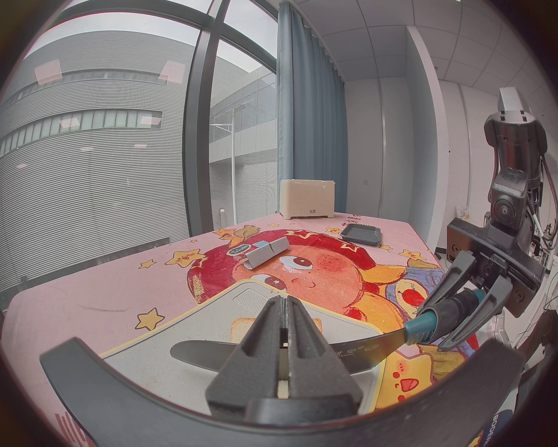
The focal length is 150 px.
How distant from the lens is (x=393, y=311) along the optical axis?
142 millimetres

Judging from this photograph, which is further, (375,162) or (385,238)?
(375,162)

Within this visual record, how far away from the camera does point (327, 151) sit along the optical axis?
1.596 meters

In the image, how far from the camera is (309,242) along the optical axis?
375 mm

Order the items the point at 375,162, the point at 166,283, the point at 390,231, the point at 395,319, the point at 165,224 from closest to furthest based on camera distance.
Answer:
the point at 395,319 → the point at 166,283 → the point at 390,231 → the point at 165,224 → the point at 375,162

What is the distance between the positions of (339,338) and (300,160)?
107.4 cm

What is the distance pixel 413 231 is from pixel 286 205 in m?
0.510

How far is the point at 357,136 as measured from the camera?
2.221 metres

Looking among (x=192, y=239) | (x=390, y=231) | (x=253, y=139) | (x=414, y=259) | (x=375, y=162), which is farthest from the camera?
(x=375, y=162)

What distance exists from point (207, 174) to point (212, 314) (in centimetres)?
66.5

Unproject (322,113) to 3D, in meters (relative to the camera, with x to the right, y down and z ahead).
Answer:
(0.461, -1.149, 1.343)

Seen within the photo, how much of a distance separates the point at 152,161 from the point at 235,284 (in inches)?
29.40

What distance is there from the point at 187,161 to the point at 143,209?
319mm

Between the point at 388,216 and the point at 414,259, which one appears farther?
the point at 388,216

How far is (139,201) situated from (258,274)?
0.714m

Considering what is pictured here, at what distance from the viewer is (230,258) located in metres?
0.287

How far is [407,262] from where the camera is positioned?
248 millimetres

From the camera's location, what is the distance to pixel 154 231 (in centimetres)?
63.2

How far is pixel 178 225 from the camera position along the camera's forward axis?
2.404 feet

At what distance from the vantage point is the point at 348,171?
2.459m

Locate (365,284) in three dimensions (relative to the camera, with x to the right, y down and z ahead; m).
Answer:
(0.134, 0.095, 0.203)

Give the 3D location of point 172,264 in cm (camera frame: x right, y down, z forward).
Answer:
(-20.3, 8.1, 25.0)

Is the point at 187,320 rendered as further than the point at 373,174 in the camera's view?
No
